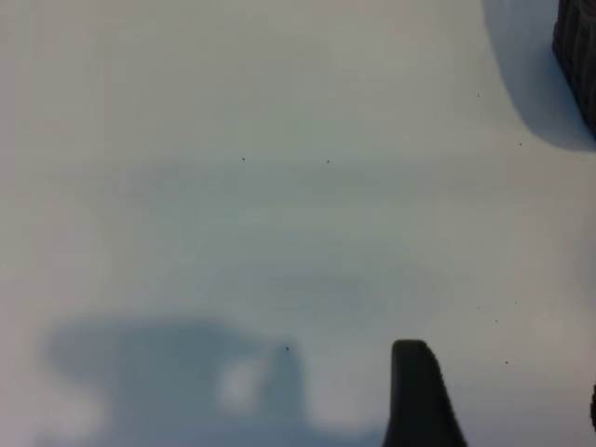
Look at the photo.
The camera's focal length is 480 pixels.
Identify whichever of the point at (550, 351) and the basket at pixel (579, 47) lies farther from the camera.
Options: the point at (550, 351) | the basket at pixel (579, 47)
the basket at pixel (579, 47)
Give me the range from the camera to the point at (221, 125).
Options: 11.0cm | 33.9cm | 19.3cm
33.9cm
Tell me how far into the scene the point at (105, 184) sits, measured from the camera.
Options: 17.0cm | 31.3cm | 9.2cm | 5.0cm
31.3cm
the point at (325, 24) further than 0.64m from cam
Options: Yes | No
No
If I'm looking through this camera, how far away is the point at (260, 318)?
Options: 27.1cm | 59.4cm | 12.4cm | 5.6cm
27.1cm
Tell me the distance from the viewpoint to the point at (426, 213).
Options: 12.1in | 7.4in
12.1in
